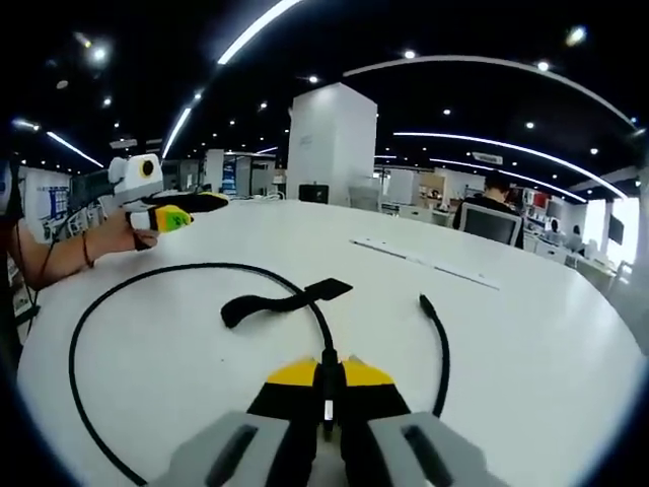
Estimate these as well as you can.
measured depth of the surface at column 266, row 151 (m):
5.26
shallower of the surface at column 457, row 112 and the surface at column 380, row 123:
surface at column 457, row 112
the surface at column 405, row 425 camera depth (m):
0.05
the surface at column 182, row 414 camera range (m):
0.07
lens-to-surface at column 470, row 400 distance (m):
0.09
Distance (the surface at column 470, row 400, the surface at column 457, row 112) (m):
4.54
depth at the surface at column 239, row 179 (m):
5.24
